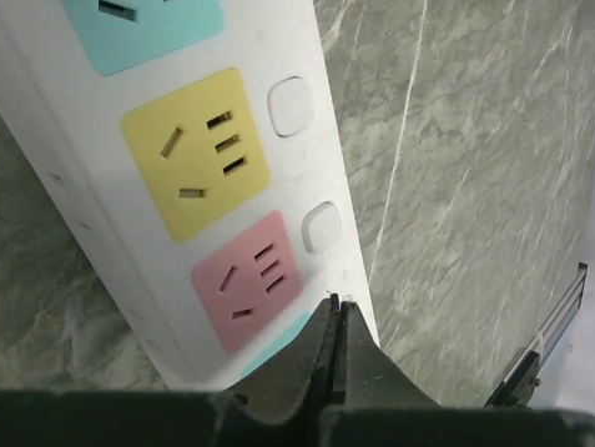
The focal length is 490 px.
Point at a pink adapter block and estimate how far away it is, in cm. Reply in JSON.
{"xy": [251, 280], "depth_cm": 14.4}
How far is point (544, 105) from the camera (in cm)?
38.5
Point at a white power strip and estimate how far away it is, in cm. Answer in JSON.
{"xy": [156, 80], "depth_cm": 10.5}
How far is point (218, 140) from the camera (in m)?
0.122
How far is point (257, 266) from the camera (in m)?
0.144
